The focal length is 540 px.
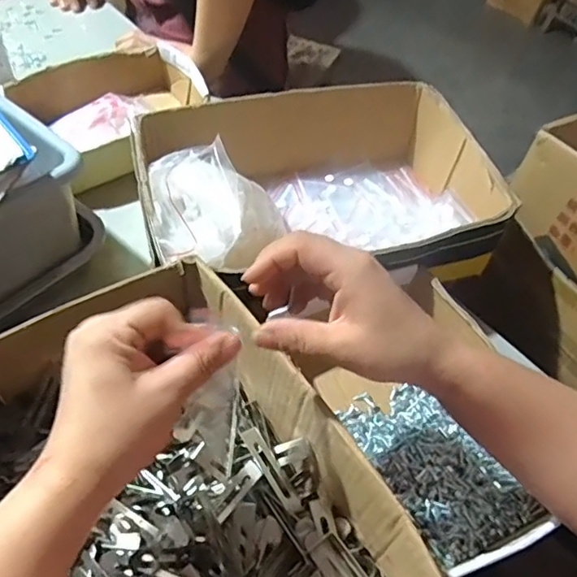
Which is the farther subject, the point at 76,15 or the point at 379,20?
the point at 379,20

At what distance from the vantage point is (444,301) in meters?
0.497

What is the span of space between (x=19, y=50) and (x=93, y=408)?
2.400 feet

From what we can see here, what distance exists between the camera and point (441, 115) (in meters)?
0.609

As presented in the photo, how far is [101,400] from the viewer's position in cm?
27.1

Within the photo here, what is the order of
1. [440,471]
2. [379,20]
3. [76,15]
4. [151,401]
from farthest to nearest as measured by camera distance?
1. [379,20]
2. [76,15]
3. [440,471]
4. [151,401]

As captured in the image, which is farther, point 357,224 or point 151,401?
point 357,224

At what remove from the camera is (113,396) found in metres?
0.273

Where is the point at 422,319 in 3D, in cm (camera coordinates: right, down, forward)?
(8.1, 1.9, 32.7)

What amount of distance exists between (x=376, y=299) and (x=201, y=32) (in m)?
0.516

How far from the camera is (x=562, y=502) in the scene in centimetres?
35.3

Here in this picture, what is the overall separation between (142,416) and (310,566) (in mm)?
175

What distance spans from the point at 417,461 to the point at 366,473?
0.425 ft

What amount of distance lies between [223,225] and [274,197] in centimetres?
18.1

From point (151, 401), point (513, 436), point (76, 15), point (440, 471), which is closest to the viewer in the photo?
point (151, 401)

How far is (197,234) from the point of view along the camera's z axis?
19.02 inches

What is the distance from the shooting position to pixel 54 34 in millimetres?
834

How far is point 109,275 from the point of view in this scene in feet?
1.889

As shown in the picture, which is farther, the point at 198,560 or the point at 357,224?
the point at 357,224

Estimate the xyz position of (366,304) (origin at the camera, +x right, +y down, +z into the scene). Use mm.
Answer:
(46, 9, 316)

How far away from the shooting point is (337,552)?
0.377m

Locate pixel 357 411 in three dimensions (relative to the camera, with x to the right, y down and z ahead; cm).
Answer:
(6.2, 11.2, 49.2)

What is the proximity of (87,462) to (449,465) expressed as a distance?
0.307m
